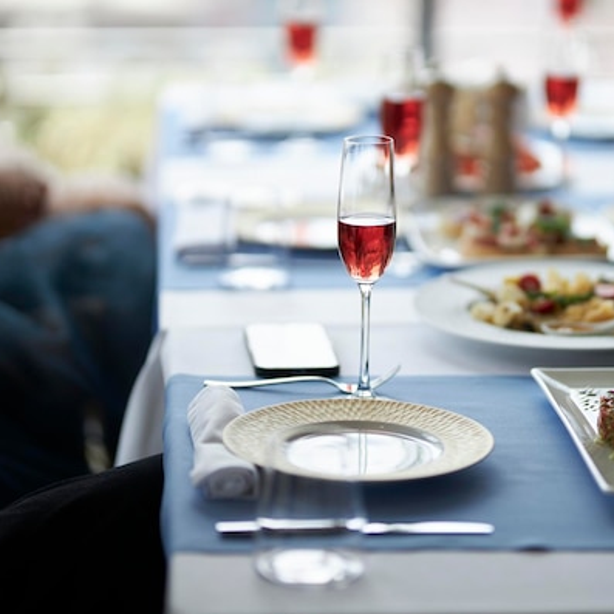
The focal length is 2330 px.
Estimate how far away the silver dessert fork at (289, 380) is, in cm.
204.9
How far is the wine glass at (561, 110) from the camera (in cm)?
286.7
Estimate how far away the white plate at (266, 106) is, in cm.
335.4
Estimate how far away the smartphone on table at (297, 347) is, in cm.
213.3
